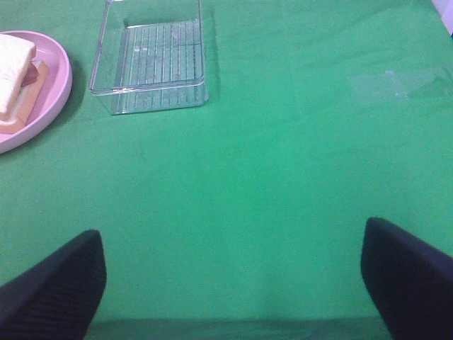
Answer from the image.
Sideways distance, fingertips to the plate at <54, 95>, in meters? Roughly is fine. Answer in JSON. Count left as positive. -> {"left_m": 0.21}
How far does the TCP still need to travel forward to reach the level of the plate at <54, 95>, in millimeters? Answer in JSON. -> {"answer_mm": 358}
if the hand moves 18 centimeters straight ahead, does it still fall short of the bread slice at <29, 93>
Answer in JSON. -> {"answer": true}
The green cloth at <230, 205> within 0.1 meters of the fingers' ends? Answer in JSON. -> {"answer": false}
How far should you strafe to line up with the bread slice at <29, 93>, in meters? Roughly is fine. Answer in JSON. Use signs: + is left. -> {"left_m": 0.24}
